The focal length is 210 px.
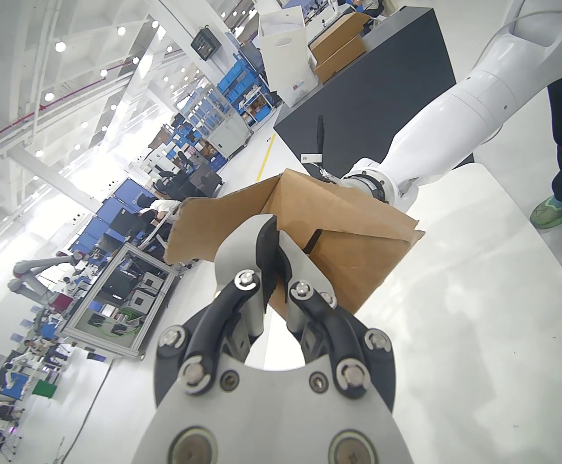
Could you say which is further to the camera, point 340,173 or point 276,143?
point 276,143

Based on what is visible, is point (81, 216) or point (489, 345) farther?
point (81, 216)

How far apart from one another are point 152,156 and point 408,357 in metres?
5.033

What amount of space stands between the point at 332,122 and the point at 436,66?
43.7cm

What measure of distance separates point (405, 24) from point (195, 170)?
14.383ft

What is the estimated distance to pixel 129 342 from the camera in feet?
7.959

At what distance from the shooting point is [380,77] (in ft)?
2.667

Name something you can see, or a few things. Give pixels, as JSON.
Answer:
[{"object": "carton", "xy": [351, 237]}]

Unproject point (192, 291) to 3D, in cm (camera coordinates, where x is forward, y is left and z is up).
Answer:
(260.3, 102.1, -71.2)

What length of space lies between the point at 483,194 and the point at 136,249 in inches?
131.95

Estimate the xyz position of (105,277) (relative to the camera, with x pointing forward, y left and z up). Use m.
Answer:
(2.500, 2.081, -0.529)

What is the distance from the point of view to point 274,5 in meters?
5.270

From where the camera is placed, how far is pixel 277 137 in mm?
4199

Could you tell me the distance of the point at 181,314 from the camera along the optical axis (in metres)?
2.444

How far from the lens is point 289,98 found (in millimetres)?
1032

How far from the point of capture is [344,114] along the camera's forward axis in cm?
93.7

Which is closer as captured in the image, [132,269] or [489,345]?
[489,345]

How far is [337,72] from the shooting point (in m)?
0.872
